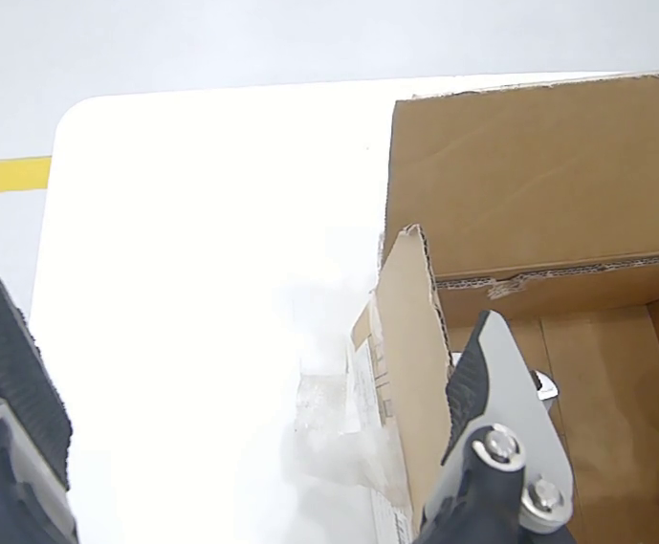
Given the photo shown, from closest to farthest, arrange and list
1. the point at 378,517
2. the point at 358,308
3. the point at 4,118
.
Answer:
the point at 378,517 < the point at 358,308 < the point at 4,118

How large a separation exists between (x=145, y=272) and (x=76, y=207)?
116 millimetres

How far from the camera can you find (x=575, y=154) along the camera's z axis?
0.904ft

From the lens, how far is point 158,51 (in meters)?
1.28

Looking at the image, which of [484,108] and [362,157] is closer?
[484,108]

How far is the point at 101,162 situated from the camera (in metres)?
0.49

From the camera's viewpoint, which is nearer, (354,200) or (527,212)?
(527,212)

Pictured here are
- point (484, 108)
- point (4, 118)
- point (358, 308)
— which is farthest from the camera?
point (4, 118)

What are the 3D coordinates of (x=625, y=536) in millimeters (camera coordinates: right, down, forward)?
(261, 233, 422)

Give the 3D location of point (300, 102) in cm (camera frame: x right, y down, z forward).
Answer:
(-3.4, -19.8, 54.1)

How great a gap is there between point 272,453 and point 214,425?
6.0cm

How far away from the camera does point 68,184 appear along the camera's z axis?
0.48m

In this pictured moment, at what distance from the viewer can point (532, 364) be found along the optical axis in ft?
1.53

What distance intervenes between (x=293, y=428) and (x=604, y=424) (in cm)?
28.7

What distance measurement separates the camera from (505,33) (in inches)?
54.35

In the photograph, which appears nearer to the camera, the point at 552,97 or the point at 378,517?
the point at 552,97

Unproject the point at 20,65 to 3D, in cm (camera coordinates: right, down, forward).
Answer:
(-91.8, -62.9, 123.1)

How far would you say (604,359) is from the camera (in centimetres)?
47.3

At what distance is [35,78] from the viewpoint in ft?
4.00

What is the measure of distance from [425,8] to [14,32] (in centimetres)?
124.4

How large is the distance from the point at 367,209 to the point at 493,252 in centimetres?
23.4

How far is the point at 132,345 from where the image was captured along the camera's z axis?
0.43 m

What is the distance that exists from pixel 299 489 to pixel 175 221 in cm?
30.1
